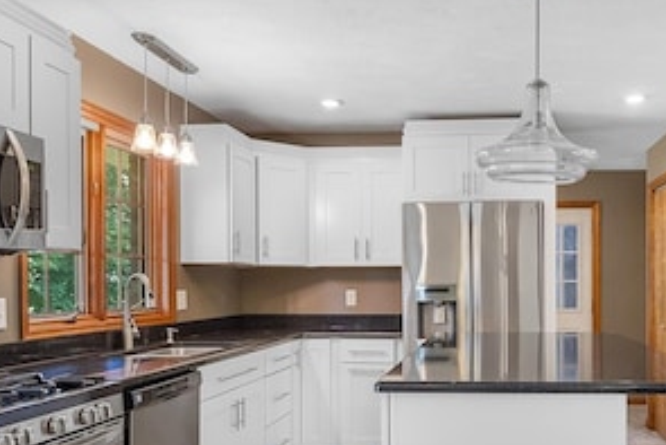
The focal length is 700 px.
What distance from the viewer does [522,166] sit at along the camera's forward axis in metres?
2.69

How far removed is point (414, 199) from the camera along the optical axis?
4755 millimetres

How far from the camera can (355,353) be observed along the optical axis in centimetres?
479

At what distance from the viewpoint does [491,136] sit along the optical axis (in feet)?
15.3

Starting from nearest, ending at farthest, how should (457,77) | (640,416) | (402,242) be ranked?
(457,77) → (402,242) → (640,416)

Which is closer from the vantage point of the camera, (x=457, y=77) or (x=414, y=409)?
(x=414, y=409)

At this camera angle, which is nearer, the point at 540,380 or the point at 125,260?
the point at 540,380

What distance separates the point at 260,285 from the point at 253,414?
170 centimetres

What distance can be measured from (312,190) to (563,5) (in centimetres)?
268

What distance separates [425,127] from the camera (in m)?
4.78

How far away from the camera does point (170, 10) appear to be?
10.4 feet

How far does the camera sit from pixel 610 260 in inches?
267

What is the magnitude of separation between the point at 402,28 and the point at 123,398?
77.5 inches

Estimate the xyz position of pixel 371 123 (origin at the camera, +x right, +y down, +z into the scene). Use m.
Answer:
(0.31, -0.71, 5.16)

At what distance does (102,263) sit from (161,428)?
120 centimetres

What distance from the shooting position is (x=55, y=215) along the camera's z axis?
2902mm

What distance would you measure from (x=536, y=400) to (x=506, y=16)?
1852mm

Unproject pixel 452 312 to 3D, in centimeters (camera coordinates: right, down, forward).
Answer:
(80, 60, 448)

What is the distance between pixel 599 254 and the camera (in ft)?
22.3

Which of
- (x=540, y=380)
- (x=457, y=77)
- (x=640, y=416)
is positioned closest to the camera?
(x=540, y=380)

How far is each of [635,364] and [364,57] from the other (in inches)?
86.6

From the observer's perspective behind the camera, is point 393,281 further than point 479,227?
Yes

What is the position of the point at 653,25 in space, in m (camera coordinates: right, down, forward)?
(1.46, -0.89, 3.05)
